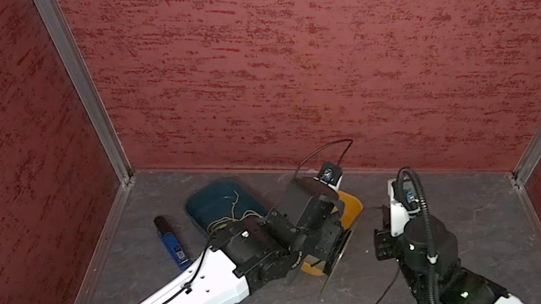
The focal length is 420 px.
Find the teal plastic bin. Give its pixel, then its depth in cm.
(215, 203), 114.9 cm
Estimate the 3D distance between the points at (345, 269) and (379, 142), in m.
0.383
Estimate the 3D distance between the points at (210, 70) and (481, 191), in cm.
81.6
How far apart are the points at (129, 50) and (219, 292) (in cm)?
75.8
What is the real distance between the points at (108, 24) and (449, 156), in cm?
94.3
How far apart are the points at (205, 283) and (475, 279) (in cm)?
36.7
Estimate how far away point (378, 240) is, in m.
0.686
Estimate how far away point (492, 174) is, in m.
1.236
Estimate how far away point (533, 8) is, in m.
0.889
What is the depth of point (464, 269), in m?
0.609
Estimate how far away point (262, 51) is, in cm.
96.2
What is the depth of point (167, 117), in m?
1.124
